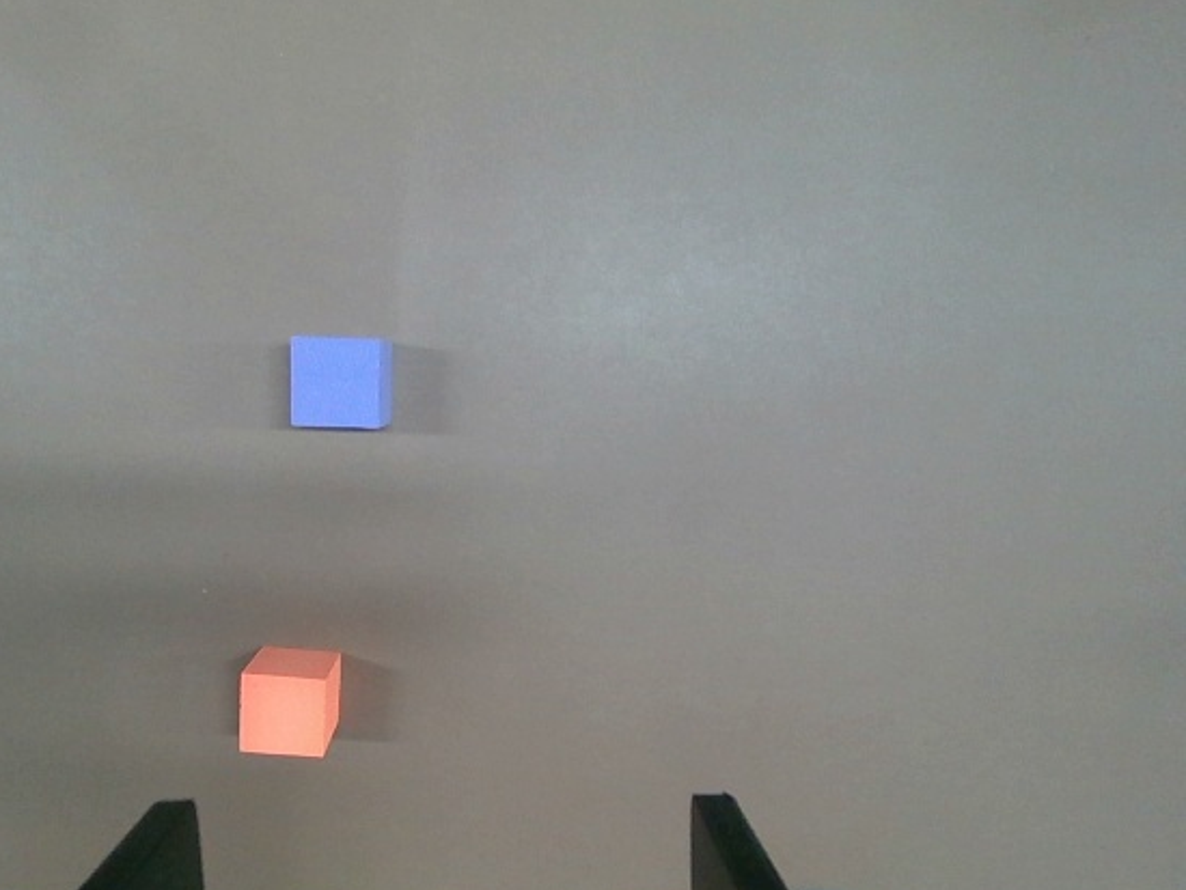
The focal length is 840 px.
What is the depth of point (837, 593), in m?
0.638
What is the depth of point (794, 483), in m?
0.624
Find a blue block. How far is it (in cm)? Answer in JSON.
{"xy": [339, 376], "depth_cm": 55.8}
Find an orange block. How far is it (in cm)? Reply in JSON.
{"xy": [287, 718], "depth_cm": 60.2}
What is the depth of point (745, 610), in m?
0.642
